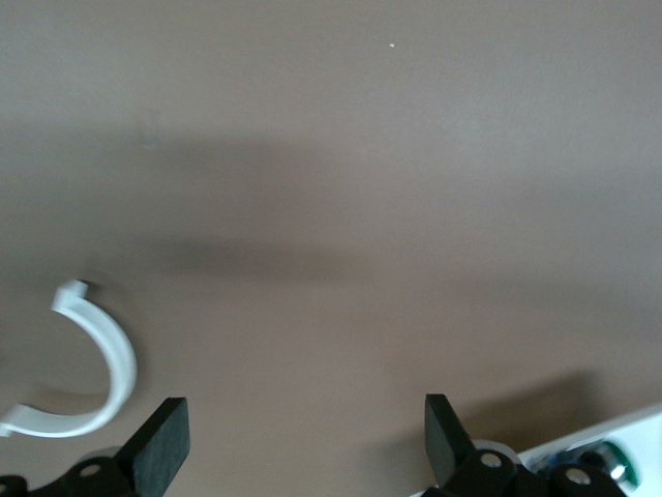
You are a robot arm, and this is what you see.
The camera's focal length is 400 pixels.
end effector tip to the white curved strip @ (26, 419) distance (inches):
17
